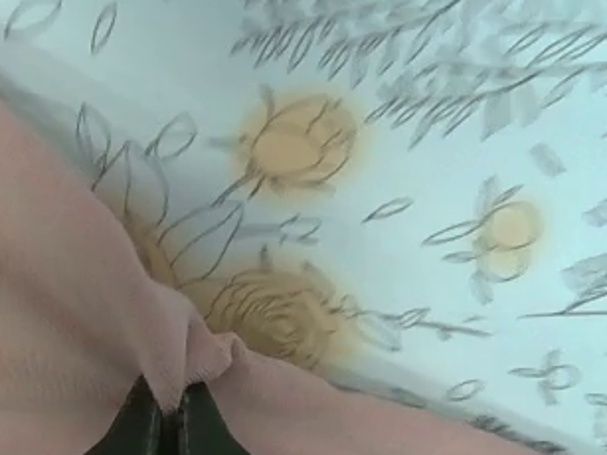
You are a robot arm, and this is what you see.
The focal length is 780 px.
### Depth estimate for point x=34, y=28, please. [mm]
142 mm

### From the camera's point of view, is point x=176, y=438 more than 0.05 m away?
yes

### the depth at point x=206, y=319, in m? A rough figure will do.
0.16 m

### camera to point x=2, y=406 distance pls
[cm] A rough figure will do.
16 cm

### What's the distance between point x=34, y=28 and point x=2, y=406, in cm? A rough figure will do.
8 cm

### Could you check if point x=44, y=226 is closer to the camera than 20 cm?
yes

